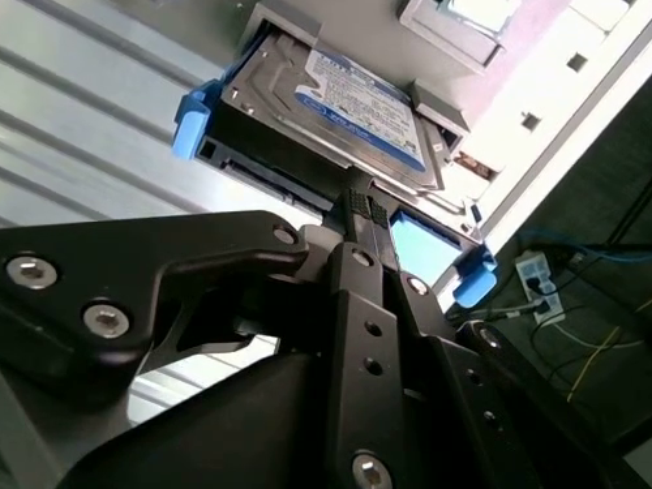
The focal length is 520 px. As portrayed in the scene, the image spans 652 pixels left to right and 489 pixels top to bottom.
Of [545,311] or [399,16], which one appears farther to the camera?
[545,311]

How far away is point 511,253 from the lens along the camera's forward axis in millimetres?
1296

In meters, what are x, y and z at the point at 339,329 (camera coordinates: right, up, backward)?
(0.002, -0.015, -0.090)

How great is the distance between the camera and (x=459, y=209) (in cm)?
19.1

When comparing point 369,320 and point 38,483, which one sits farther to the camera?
point 369,320

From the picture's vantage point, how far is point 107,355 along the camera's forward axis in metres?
0.07

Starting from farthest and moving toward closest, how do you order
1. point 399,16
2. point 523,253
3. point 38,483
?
1. point 523,253
2. point 399,16
3. point 38,483

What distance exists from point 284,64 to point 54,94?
0.603 ft

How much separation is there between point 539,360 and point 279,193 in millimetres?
1479

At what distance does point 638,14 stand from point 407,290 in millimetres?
258

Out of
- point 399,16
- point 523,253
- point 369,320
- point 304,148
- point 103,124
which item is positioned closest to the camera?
point 369,320

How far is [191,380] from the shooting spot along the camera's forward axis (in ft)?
1.45

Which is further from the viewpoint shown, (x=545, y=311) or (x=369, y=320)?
(x=545, y=311)

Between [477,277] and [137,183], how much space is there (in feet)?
0.83

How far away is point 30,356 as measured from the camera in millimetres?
67

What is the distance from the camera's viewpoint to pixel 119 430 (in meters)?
0.07

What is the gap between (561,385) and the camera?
1.51 meters

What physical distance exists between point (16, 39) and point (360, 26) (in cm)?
20.1

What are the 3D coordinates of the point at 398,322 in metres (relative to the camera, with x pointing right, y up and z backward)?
(0.016, -0.017, -0.114)

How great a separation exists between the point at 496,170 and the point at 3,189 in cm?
33.2

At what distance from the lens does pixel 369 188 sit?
171 mm

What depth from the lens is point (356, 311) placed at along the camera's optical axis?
0.318 feet

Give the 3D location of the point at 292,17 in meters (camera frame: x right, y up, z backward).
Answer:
(-0.017, 0.114, -0.262)
